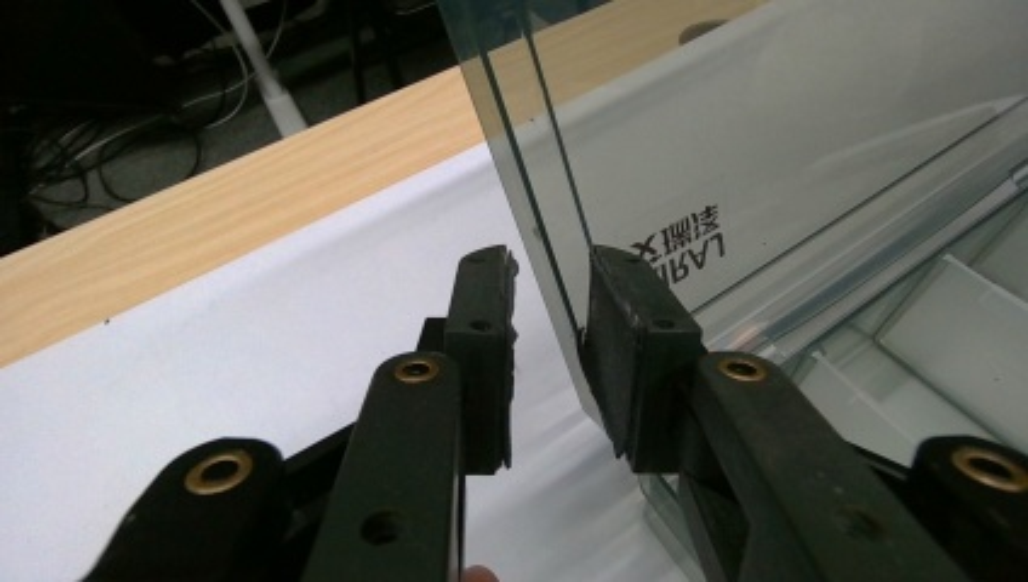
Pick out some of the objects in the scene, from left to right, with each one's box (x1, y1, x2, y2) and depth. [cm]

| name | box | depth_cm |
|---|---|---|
| black cable | [27, 141, 90, 209] | 129.2 |
| black cable | [32, 204, 114, 238] | 118.3 |
| black cable | [65, 119, 104, 155] | 135.2 |
| black cable | [97, 116, 204, 204] | 135.4 |
| black cable | [177, 39, 233, 129] | 152.7 |
| white cable | [221, 0, 308, 138] | 133.9 |

